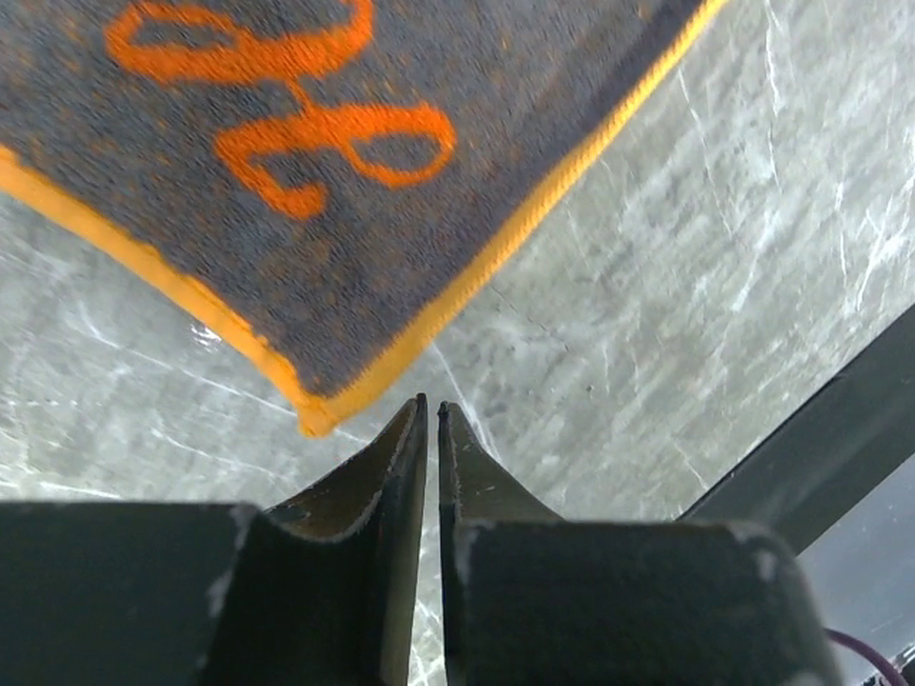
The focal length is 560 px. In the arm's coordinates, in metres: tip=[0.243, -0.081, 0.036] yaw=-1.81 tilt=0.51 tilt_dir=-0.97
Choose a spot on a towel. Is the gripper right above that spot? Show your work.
Towel: at (319, 170)
Going straight down, the gripper lands at: (407, 367)
Offset right in the picture: about -0.020 m
Offset up in the picture: about 0.060 m
Picture right, in the arm's axes = (cos(yaw), sin(yaw)) = (cos(-1.81), sin(-1.81)) = (-0.237, -0.972)
Picture up, in the arm's axes = (-sin(yaw), cos(yaw)) = (0.972, -0.237)
Move = offset right * picture right + offset up * picture up = -0.020 * (-0.237, -0.972) + 0.060 * (0.972, -0.237) = (0.063, 0.005) m
New position = tip + move = (0.243, -0.081) + (0.063, 0.005) = (0.306, -0.076) m
Distance to move = sqrt(0.063^2 + 0.005^2) = 0.063 m
Lined up (within 0.02 m)? 0.063 >= 0.02, so no
